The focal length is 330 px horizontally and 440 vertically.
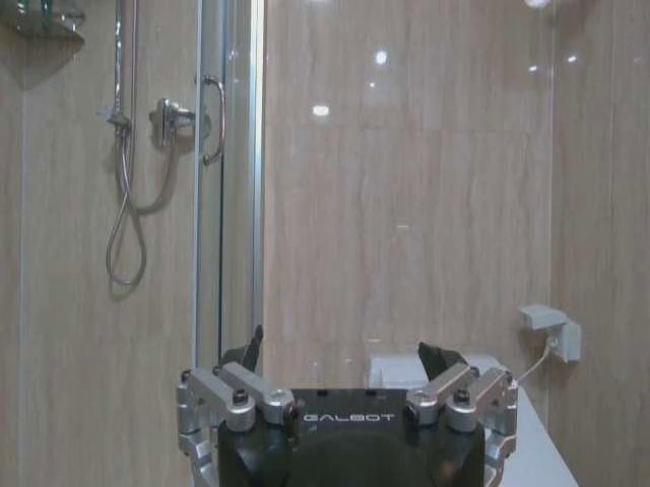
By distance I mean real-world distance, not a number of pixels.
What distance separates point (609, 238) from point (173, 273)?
135.7 centimetres

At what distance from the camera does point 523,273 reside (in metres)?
1.127

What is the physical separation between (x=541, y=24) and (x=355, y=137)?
755mm

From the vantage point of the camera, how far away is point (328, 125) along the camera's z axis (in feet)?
3.848

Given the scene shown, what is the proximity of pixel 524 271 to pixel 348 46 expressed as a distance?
2.816ft

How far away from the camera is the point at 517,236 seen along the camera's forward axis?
44.83 inches

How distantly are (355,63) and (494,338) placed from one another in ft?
2.848

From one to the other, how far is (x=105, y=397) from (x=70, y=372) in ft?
0.409

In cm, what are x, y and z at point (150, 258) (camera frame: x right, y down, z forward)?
(-59.6, 2.7, 111.4)

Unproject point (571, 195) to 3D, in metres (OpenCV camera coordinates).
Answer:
(0.831, -0.133, 1.104)

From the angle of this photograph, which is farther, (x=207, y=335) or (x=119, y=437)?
(x=119, y=437)

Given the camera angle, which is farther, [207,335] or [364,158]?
[364,158]

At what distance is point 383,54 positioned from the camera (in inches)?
46.58

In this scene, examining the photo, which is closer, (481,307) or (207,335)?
(207,335)

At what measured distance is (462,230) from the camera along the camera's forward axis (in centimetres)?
114.7

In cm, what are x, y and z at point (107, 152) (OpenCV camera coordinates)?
(-75.1, -24.4, 112.3)

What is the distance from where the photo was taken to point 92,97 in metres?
1.134

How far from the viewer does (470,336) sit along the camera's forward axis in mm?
1114

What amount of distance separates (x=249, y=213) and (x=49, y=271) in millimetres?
688

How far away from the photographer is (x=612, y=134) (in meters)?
0.947

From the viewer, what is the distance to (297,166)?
115.7 centimetres
